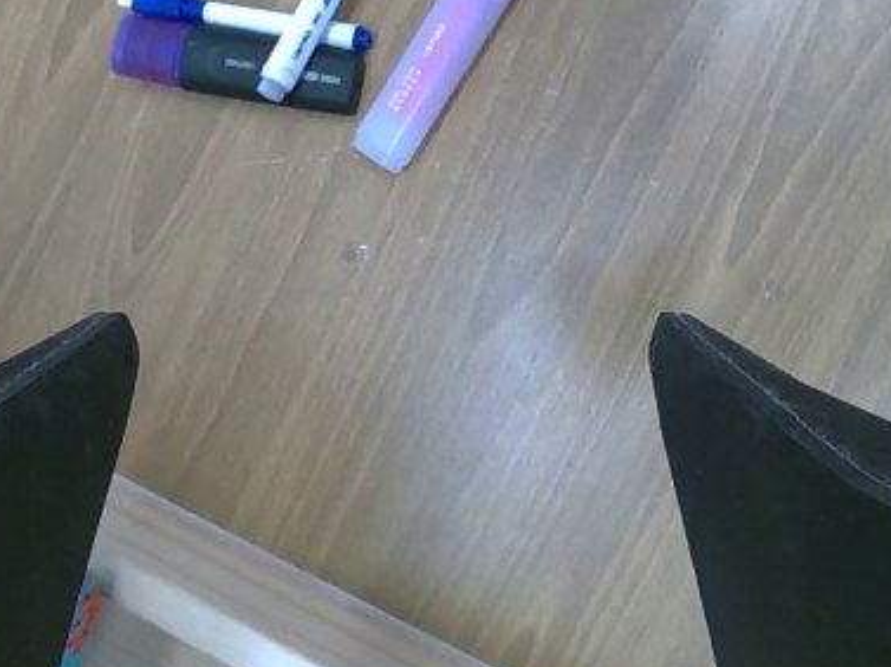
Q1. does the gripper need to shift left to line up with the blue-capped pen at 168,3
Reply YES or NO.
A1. YES

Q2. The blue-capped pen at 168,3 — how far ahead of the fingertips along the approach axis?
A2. 22.6 centimeters

